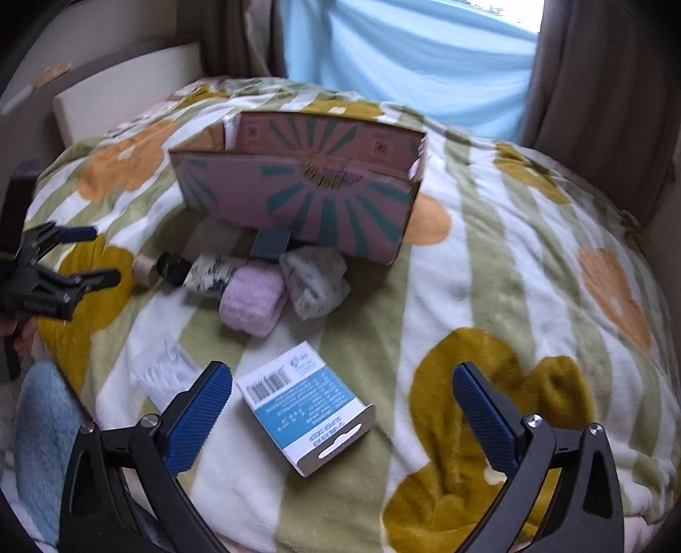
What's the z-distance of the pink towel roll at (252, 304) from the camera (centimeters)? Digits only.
22.0
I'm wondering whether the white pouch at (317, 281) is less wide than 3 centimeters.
No
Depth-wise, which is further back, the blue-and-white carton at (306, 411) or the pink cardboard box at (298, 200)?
pink cardboard box
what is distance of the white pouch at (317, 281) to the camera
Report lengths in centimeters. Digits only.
22.7
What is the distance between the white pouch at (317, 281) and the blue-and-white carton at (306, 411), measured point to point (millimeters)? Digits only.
110
